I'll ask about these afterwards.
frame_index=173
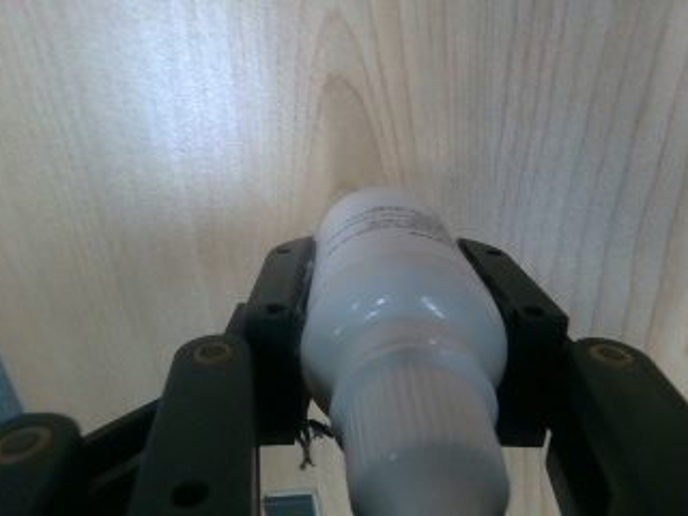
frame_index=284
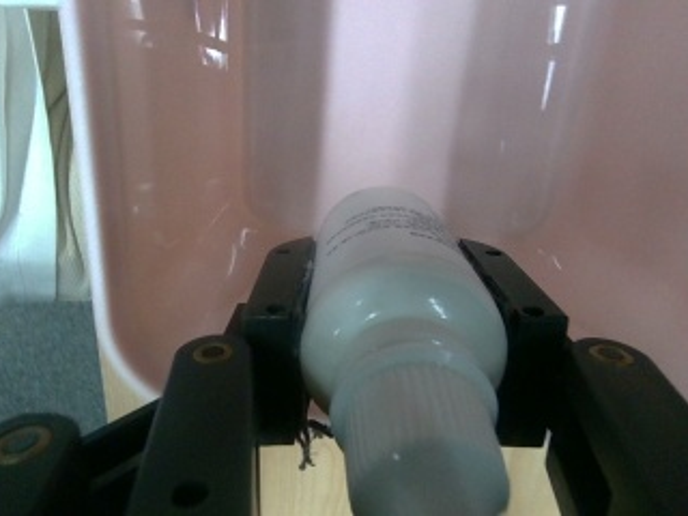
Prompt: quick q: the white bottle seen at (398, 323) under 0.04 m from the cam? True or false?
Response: False.

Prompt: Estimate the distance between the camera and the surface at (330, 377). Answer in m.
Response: That's 0.072 m.

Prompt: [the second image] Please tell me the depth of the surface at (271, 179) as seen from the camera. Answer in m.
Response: Maybe 0.212 m.

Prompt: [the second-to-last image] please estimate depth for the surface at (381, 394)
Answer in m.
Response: 0.060 m from the camera.

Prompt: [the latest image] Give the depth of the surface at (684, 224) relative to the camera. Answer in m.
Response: Maybe 0.146 m.

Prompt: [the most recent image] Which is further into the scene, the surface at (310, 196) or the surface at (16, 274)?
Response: Looks like the surface at (16, 274).

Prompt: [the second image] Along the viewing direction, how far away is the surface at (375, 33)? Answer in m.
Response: 0.190 m.

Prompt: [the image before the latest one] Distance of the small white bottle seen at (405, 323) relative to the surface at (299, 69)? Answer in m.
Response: roughly 0.084 m

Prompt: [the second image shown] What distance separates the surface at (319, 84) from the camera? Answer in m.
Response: Roughly 0.197 m.

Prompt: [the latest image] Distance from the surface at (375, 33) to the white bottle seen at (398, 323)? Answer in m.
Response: Roughly 0.158 m in a straight line.

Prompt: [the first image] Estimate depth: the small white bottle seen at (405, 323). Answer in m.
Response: It's about 0.068 m away.

